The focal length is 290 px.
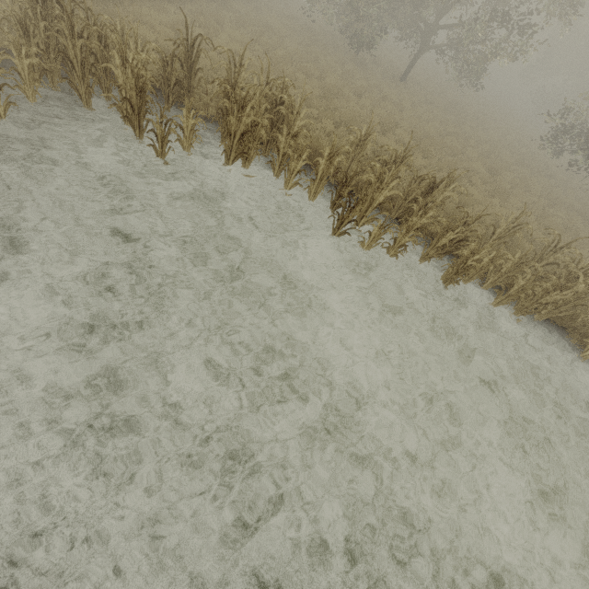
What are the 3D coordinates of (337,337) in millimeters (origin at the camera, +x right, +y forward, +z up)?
(800, 5508, -800)

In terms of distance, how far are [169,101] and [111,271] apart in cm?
556

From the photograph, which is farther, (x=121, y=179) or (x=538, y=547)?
(x=121, y=179)

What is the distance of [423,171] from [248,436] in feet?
34.3

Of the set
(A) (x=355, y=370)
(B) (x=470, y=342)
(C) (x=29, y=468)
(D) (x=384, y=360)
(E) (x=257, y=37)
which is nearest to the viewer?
(C) (x=29, y=468)

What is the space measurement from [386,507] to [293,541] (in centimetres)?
141

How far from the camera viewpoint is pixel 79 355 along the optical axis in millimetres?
3742

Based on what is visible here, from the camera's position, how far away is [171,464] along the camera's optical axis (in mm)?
3441

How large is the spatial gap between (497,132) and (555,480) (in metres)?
24.4

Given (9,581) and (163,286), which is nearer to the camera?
(9,581)

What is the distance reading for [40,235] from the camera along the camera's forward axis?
14.7 feet

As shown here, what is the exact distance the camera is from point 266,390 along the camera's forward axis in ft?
14.5

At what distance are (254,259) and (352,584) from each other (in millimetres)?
4991

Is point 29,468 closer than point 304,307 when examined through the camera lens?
Yes

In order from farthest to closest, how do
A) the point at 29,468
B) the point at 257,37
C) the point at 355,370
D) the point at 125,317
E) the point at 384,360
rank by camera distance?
the point at 257,37
the point at 384,360
the point at 355,370
the point at 125,317
the point at 29,468

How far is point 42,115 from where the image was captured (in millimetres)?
6094

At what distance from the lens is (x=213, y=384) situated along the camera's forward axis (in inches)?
164

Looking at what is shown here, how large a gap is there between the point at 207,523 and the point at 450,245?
7.66 metres

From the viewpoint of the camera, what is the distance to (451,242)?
706 centimetres

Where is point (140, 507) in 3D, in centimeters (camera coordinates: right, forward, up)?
(-163, 311, -225)

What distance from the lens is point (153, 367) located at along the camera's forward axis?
4.00 meters

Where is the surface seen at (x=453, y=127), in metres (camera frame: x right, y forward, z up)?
(9.21, 17.09, 9.70)

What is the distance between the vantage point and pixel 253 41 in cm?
1388
